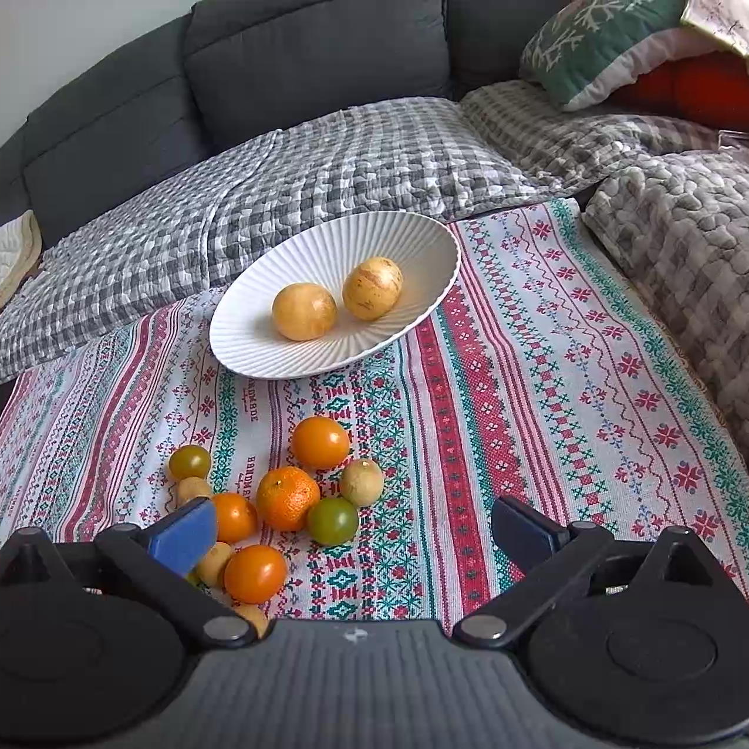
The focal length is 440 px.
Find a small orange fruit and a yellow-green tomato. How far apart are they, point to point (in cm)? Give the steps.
Small orange fruit: pixel (287, 491), depth ~ 23.9 cm
Yellow-green tomato: pixel (333, 518), depth ~ 22.5 cm
Difference across the image ~ 2.8 cm
Depth difference = 23.9 - 22.5 = 1.4 cm
Distance = sqrt(difference across the image**2 + depth difference**2) = sqrt(2.8**2 + 1.4**2) = 3.1 cm
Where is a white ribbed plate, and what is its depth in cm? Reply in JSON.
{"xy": [421, 245], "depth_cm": 34.9}
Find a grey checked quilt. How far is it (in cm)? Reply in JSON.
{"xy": [711, 231], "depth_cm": 21.4}
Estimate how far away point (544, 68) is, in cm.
39.8
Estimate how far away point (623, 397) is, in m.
0.23
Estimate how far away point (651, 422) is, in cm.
20.8
